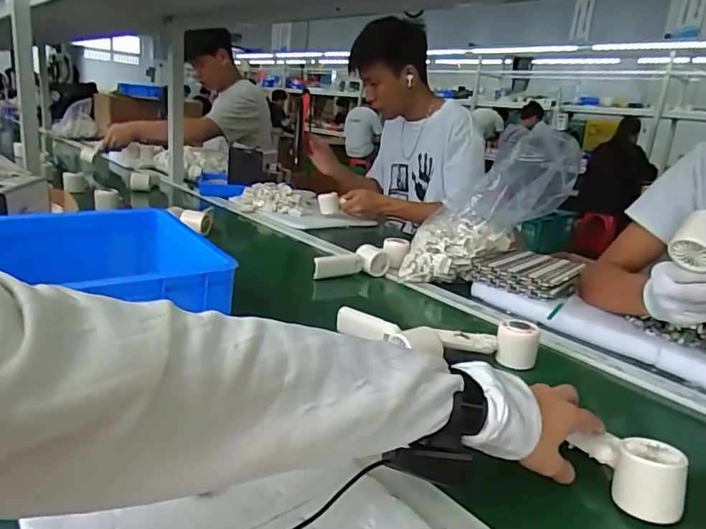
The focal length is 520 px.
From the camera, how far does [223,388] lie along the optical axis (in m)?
0.303

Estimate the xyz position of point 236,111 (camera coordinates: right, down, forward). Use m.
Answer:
(-0.479, -0.629, 2.116)

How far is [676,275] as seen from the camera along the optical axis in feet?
2.082

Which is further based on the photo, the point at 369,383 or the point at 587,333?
the point at 587,333

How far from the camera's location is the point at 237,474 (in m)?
0.321

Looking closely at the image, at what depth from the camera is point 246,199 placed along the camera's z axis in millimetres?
1512

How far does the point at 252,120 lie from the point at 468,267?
1406 mm

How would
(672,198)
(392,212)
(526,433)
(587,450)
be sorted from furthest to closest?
(392,212)
(672,198)
(587,450)
(526,433)

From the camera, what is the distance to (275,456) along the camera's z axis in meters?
0.326

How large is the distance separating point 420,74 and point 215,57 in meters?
1.003

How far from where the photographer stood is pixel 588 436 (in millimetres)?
527

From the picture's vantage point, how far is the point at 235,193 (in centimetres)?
156.4

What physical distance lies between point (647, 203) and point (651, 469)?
0.663m

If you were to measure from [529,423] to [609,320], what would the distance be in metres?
0.502

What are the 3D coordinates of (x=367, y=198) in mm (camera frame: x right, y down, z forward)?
(40, -179, 1402)

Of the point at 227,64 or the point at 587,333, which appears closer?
the point at 587,333

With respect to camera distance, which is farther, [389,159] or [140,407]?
[389,159]

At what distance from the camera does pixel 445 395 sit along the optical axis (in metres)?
0.387

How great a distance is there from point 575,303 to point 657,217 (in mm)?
236

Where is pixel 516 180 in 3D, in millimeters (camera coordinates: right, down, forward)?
(317, -162, 997)

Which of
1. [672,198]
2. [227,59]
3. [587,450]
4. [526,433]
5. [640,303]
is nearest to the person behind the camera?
[526,433]

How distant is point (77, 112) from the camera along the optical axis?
100.21 inches

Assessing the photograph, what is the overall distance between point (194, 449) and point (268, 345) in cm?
7.3
